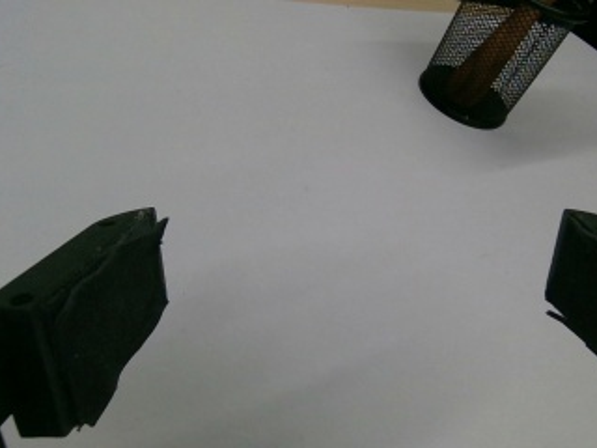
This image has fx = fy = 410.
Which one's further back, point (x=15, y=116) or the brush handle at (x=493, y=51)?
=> the brush handle at (x=493, y=51)
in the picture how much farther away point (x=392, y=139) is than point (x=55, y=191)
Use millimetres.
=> 92mm
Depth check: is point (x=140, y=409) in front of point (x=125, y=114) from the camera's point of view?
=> yes
